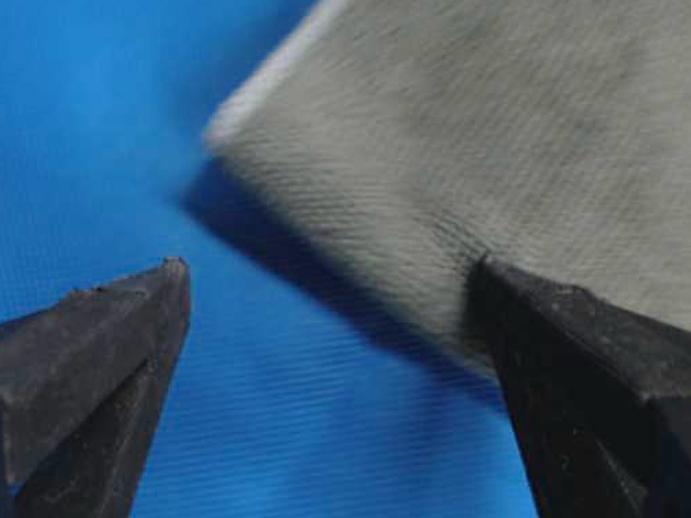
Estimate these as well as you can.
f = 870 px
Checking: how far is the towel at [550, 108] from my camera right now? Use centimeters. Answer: About 17.9 cm
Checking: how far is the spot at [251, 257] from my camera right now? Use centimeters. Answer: About 17.3 cm
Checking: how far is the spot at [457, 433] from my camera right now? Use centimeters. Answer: About 16.8 cm
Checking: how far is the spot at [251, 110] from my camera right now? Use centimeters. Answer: About 16.1 cm
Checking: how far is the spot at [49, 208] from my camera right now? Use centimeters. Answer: About 17.1 cm
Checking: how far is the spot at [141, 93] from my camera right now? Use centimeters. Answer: About 17.9 cm
